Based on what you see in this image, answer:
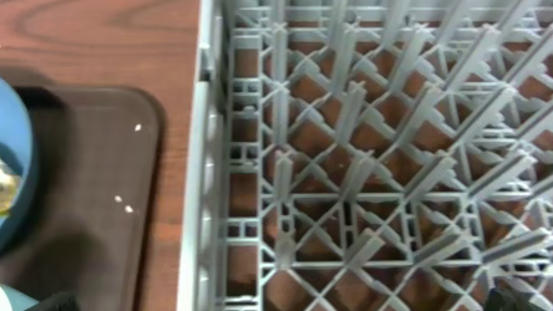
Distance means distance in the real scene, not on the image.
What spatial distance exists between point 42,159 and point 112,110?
0.074 m

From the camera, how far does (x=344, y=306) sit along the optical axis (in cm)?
30.0

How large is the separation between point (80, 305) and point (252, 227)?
144mm

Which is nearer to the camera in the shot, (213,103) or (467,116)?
(213,103)

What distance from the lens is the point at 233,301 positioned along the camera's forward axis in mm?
292

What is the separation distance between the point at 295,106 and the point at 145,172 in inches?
5.66

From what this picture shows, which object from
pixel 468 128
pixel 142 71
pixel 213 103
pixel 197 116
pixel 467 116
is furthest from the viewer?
pixel 142 71

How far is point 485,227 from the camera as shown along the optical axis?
12.61 inches

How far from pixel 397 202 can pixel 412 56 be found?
0.118m

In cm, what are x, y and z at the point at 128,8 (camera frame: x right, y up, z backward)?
(-15.6, 15.6, -43.4)

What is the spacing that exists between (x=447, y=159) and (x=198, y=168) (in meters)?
0.156

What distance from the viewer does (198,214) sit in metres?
0.235

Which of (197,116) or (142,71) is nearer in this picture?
(197,116)

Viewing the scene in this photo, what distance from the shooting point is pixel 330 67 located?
0.390 meters

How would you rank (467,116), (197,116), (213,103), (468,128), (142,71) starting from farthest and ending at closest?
(142,71) > (467,116) > (468,128) > (213,103) > (197,116)

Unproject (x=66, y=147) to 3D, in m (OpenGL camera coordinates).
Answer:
(-0.187, 0.007, -0.359)

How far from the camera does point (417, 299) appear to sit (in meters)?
0.299

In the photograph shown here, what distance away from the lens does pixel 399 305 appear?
0.948 feet

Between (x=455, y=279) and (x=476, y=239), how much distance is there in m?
0.036

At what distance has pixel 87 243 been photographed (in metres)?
0.322

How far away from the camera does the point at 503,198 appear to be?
32.6 cm

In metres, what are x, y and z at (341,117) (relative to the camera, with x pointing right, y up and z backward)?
(0.051, 0.029, -0.315)

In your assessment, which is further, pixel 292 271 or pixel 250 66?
pixel 250 66
